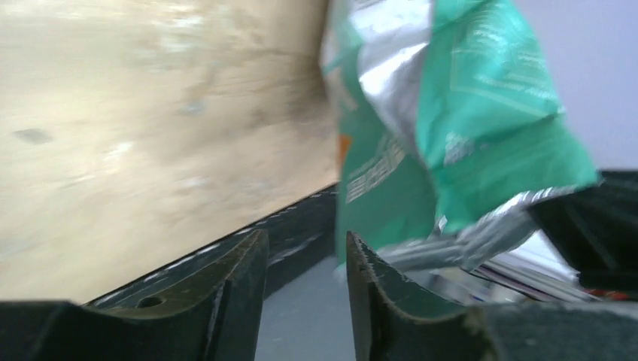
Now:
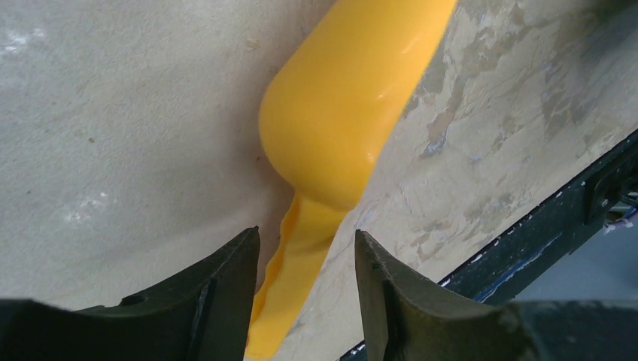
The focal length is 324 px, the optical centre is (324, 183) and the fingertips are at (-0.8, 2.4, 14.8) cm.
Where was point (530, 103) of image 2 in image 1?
[277, 106]
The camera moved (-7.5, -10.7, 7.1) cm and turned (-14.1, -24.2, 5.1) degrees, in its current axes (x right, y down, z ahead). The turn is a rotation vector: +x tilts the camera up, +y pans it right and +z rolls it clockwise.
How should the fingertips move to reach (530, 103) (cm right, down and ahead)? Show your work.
Same point in image 1: (277, 106)
Lens distortion: small
Without the rotation = (277, 106) rotated by (14.1, 24.2, -5.1) degrees = (408, 9)
Disparity in x = 408 - 530 = -122 px
Pixels from centre = 408 - 324 = 84 px
Depth = (focal length * move right - pixels from centre * move ahead) / disparity = (324 * (-7.5) - 84 * 7.1) / (-122) = (-2430 - 596.4) / (-122) = -3026.4 / (-122) = 24.8 cm
Right of the camera ≈ 16.0 cm
Down from the camera ≈ -6.2 cm
From the fingertips = (right, down, depth) - fingertips = (16.0, -6.2, 24.8) - (-0.8, 2.4, 14.8) = (16.8, -8.6, 10.0) cm
Between the fingers? no
